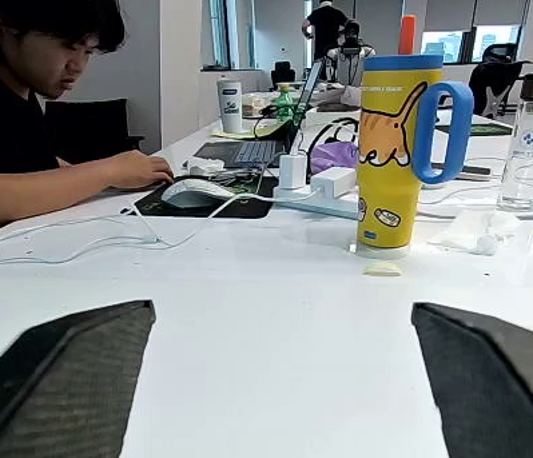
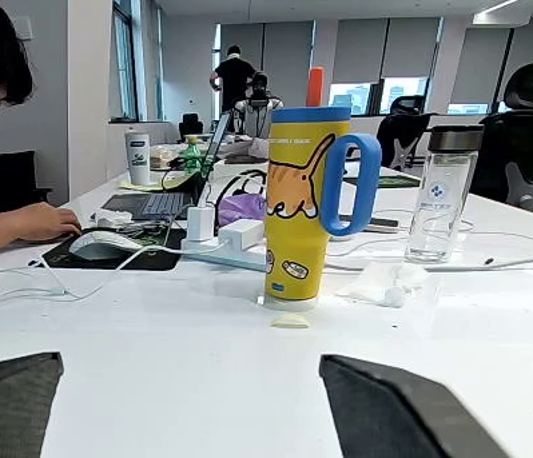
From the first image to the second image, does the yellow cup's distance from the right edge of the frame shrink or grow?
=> grow
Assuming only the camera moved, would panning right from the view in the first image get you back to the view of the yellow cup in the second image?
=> yes
